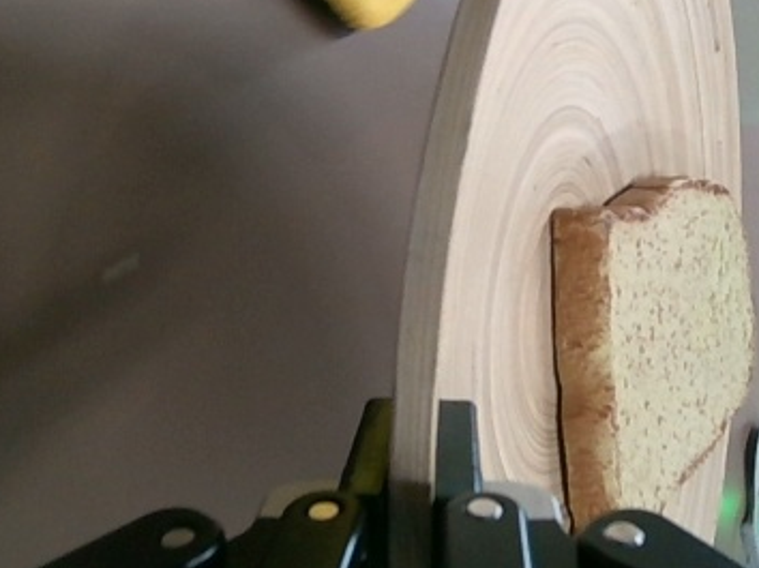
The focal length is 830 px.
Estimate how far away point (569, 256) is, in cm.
24.5
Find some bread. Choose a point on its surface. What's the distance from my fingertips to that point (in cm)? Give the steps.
Where the fingertips would meet: pixel (419, 479), depth ≈ 16.4 cm
Bread: pixel (652, 326), depth ≈ 26.2 cm
Forward = object depth − fingertip depth = 26.2 − 16.4 = 9.8 cm
Right of the fingertips ≈ 6.7 cm
Down from the fingertips ≈ -1.1 cm
Straight-line distance = √(forward² + right² + down²) = √(9.8² + 6.7² + (-1.1)²) = 11.9 cm
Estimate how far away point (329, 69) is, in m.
0.371
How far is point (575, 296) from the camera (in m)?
0.245
